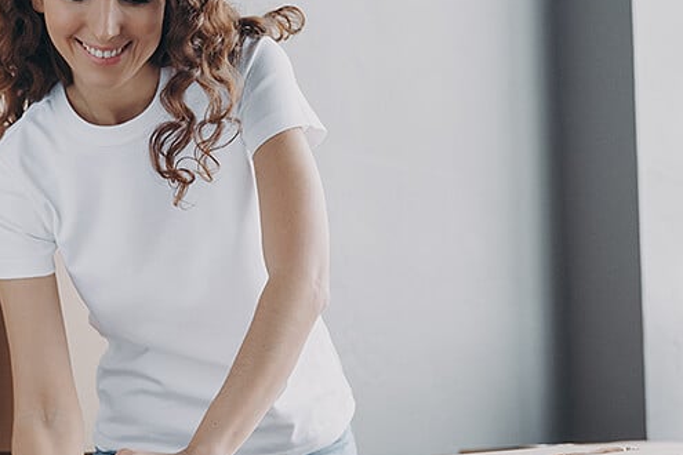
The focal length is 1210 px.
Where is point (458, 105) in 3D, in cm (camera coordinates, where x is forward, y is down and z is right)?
(237, -24, 23)

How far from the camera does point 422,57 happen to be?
231cm

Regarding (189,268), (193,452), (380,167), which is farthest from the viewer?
(380,167)

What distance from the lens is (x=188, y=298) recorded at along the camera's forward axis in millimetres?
1109

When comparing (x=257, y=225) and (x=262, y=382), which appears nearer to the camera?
(x=262, y=382)

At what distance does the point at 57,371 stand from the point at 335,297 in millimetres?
987

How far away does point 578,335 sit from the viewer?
2.51 m

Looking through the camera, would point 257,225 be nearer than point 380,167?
Yes

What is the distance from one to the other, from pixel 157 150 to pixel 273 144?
108 millimetres

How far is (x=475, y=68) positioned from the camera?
2426 millimetres

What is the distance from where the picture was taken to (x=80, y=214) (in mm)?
1128

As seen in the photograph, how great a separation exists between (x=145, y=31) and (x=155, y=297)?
9.6 inches

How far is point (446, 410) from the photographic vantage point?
2235mm

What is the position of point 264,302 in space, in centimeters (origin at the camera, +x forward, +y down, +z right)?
(101, 6, -6)

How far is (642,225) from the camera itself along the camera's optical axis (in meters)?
2.40

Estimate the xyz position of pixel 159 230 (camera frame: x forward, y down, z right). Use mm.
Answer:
(1120, 3, -169)

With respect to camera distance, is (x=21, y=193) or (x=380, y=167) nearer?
(x=21, y=193)

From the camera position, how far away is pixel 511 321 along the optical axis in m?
2.41

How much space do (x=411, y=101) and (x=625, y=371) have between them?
69 centimetres

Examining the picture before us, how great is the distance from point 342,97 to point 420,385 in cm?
54

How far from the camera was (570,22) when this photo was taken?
2592 mm

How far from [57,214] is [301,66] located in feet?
3.24

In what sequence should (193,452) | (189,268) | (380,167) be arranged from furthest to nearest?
(380,167) → (189,268) → (193,452)
